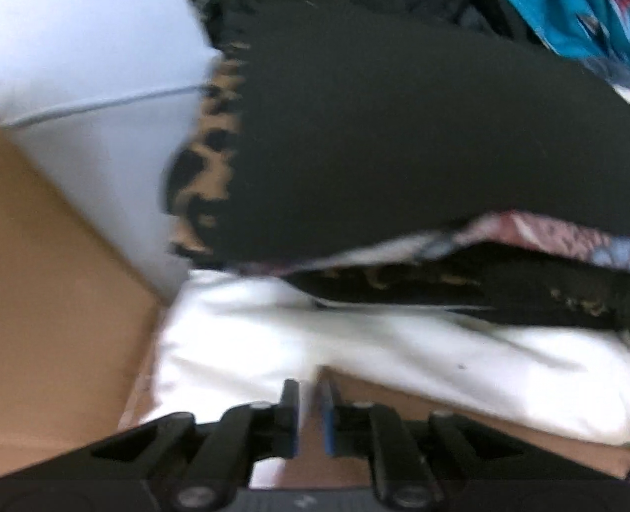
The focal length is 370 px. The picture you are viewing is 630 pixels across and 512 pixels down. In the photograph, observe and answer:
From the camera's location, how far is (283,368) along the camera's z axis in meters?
0.18

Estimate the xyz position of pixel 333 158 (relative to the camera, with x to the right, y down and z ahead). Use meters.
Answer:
(0.007, -0.033, 0.123)

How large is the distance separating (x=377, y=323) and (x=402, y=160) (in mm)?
98

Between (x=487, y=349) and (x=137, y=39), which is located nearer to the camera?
(x=487, y=349)

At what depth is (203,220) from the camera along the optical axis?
14.7 cm

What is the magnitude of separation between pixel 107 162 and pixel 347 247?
0.17m

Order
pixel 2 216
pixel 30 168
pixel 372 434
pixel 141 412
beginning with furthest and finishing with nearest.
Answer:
pixel 141 412 → pixel 30 168 → pixel 2 216 → pixel 372 434

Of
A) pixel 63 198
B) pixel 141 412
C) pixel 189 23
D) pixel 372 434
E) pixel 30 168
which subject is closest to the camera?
pixel 372 434

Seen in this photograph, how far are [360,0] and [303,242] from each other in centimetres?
27.8

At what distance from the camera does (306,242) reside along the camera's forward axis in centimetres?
11.7

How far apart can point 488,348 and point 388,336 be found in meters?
0.05

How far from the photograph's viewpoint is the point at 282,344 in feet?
0.62

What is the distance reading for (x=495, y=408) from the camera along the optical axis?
0.15 metres

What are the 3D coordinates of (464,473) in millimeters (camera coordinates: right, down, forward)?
(30, 41, 57)

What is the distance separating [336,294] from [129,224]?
14.5 centimetres

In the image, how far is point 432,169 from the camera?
108mm

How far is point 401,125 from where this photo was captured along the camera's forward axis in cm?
11.8

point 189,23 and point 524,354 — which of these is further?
point 189,23

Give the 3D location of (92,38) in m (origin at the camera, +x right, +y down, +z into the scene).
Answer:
(-0.139, -0.146, 0.173)

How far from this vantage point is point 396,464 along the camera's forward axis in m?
0.06

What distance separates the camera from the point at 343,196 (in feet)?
0.38
